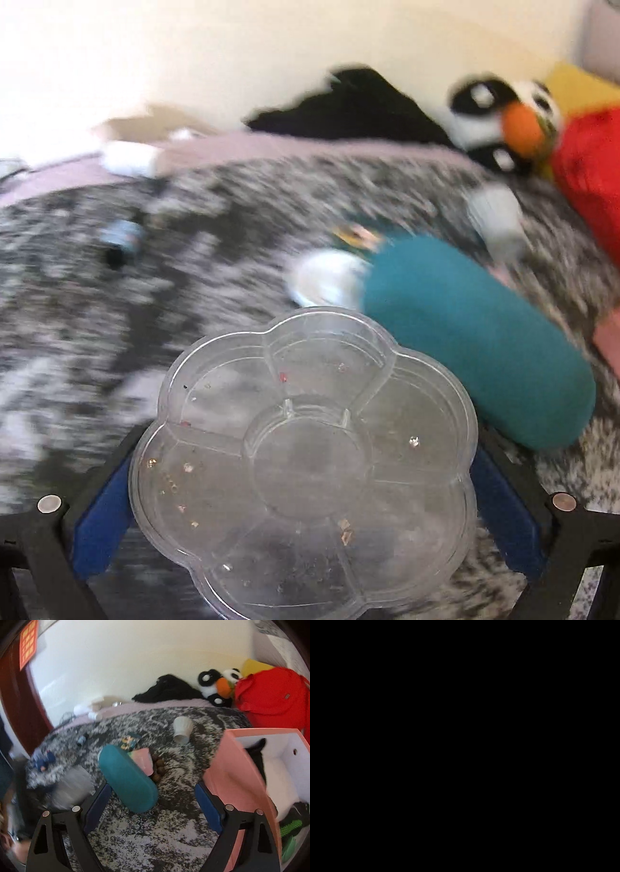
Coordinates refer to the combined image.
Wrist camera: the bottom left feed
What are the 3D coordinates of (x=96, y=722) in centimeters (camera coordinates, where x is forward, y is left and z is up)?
(51.0, 26.2, 14.0)

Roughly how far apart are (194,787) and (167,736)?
0.178 m

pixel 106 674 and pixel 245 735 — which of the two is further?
pixel 106 674

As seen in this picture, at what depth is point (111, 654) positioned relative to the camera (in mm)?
484

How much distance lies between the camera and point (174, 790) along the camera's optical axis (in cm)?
23.3

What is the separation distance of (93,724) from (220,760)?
20.53 inches

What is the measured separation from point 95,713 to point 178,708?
0.385m

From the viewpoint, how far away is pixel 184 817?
18.9 cm

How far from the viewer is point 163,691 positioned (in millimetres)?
568

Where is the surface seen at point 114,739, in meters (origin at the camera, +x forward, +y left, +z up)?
(0.387, 0.129, 0.042)

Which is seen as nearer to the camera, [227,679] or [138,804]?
[138,804]

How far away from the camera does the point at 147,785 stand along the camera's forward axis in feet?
0.623

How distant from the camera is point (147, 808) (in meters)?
0.187

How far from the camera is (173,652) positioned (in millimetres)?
483

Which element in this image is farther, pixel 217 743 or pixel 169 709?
pixel 169 709

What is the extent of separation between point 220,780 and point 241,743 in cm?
7.0

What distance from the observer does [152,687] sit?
0.606 m
